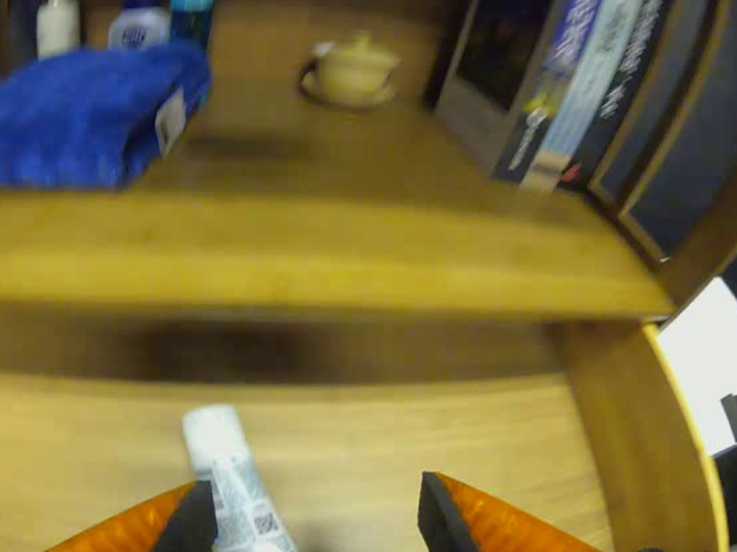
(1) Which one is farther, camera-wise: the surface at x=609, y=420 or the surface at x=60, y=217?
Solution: The surface at x=609, y=420
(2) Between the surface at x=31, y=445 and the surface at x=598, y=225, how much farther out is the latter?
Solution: ~13.2 centimeters
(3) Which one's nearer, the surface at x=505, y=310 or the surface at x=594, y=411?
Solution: The surface at x=505, y=310
